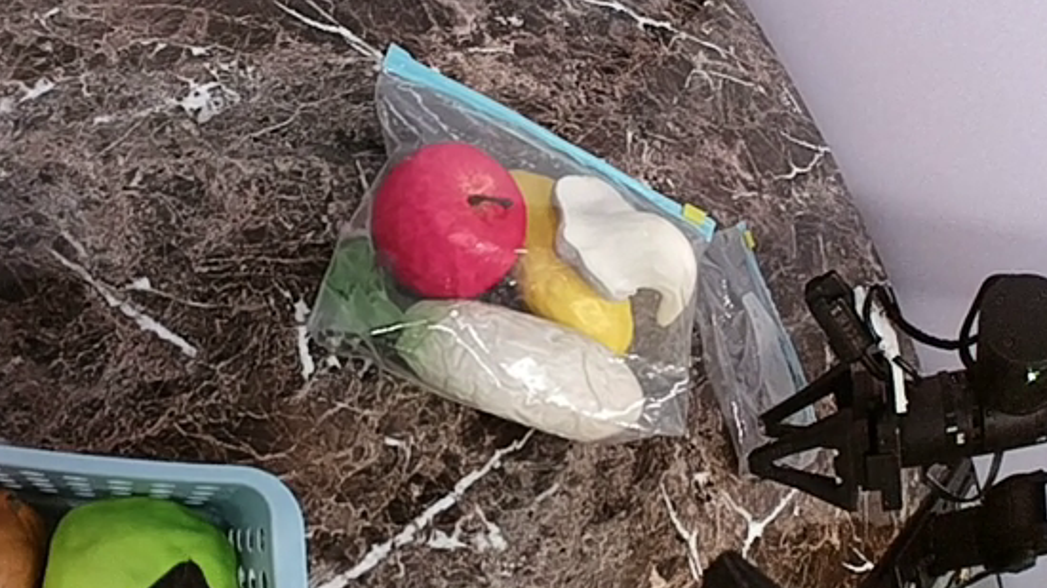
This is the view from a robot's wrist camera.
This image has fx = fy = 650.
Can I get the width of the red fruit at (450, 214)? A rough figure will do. I'd put it at 3 inches.
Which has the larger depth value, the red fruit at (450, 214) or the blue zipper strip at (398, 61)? The blue zipper strip is deeper.
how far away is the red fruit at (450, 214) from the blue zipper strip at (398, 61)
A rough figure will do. approx 4 inches
